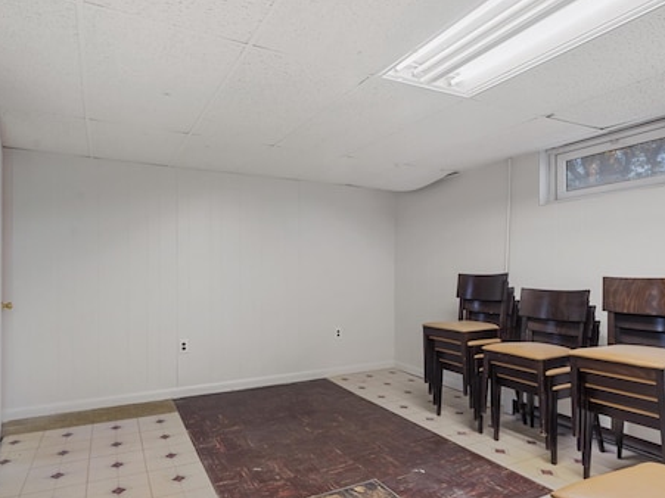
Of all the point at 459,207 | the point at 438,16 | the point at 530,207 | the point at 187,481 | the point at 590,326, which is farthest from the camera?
the point at 459,207

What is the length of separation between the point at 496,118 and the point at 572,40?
3.19ft

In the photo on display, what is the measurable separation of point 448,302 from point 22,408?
14.7ft

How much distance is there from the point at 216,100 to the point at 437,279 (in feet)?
10.9

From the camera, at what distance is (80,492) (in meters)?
2.17

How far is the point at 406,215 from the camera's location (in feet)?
17.8

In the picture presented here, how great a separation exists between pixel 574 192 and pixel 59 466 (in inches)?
181

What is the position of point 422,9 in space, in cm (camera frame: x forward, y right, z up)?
(180, 37, 102)

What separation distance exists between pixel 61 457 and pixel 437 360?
316cm

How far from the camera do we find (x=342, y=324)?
5.10 meters

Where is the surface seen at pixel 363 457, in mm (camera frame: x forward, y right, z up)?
(2759, 213, -1511)

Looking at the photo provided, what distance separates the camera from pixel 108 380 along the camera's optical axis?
3619 mm

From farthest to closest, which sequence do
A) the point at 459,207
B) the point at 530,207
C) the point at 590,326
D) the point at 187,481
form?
the point at 459,207 → the point at 530,207 → the point at 590,326 → the point at 187,481

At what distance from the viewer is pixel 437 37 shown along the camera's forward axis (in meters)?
2.05

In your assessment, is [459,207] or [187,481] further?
[459,207]

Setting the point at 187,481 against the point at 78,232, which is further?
the point at 78,232

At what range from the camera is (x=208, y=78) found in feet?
7.48

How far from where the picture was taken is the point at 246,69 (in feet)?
7.22

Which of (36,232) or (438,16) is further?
(36,232)

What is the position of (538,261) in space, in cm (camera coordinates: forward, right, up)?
(380, 188, -13)

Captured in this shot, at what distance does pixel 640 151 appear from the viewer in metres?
3.27

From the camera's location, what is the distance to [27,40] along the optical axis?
6.05 ft

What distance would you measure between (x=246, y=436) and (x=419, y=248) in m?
3.16
